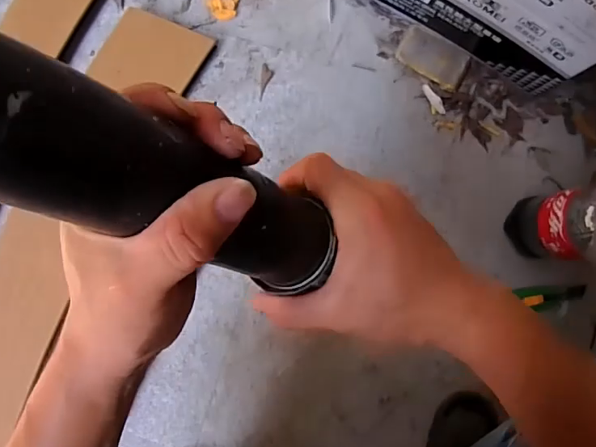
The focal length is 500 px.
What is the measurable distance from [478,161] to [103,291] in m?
0.637

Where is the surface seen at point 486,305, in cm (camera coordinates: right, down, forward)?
(10.8, 4.3, 26.9)

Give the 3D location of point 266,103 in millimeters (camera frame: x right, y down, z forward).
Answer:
(-43, -174, 704)

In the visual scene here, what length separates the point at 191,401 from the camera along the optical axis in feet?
2.217

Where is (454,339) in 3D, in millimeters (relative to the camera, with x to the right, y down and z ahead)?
(92, 65, 275)

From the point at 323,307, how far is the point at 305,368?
1.379ft

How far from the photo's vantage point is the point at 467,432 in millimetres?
664

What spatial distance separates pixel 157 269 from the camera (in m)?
0.179

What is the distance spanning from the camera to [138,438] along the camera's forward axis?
0.670m

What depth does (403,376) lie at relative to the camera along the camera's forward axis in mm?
684

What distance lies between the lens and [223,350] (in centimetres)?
68.1

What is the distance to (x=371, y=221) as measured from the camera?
269 mm

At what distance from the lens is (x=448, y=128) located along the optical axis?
2.340ft

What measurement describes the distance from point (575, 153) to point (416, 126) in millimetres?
271

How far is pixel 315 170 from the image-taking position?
28.8 centimetres
